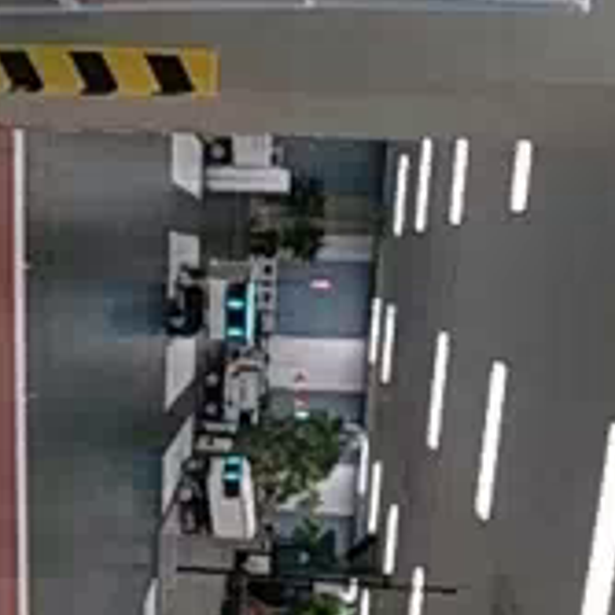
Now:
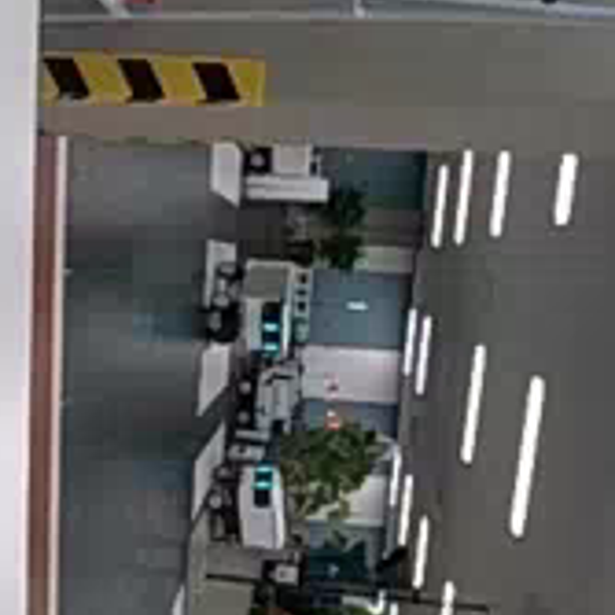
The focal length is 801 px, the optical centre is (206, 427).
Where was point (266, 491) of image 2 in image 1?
[236, 482]
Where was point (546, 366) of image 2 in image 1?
[508, 351]
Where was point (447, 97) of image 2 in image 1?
[400, 86]
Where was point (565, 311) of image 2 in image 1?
[524, 295]
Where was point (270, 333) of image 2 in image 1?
[235, 324]
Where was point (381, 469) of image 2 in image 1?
[349, 457]
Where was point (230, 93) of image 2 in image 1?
[183, 85]
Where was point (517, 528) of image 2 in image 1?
[483, 511]
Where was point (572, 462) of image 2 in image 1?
[535, 444]
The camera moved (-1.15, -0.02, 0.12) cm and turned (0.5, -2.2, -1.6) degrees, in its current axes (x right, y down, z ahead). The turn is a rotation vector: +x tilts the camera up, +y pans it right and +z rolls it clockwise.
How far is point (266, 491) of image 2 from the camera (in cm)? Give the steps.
Match in image 1: (236, 482)
Lens distortion: small
With the camera's turn undone = (236, 482) rotated by (-0.5, 2.2, 1.6) degrees = (265, 490)
Disparity in x = 265 - 266 = -1 px, too small to triangulate
Estimated depth ≈ 756.9 cm
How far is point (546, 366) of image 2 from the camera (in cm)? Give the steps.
Match in image 1: (508, 351)
Lens distortion: small
With the camera's turn undone = (508, 351) rotated by (-0.5, 2.2, 1.6) degrees = (545, 366)
Disparity in x = 545 - 546 = -1 px, too small to triangulate
Estimated depth ≈ 601.0 cm
